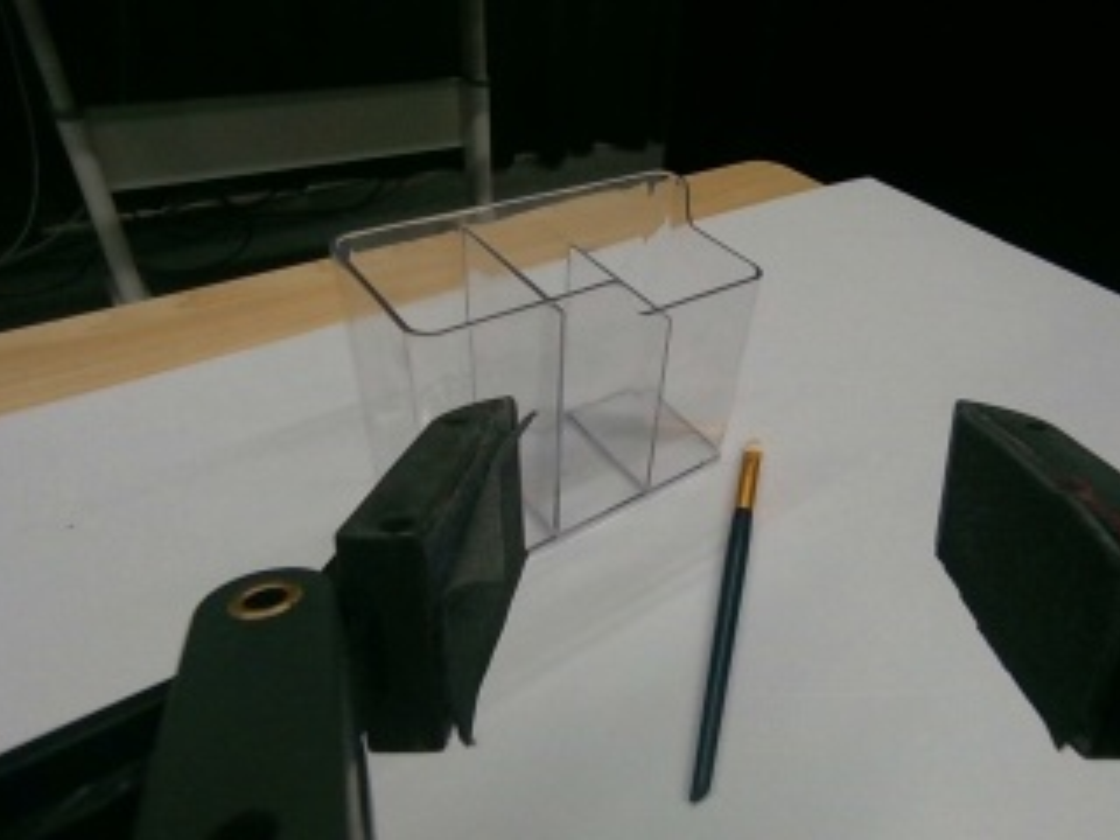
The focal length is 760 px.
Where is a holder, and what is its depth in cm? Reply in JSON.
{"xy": [558, 299], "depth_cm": 20.6}
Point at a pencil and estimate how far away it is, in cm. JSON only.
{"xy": [736, 547], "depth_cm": 27.2}
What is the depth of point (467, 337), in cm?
19.4
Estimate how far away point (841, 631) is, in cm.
25.5
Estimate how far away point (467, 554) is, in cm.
7.8
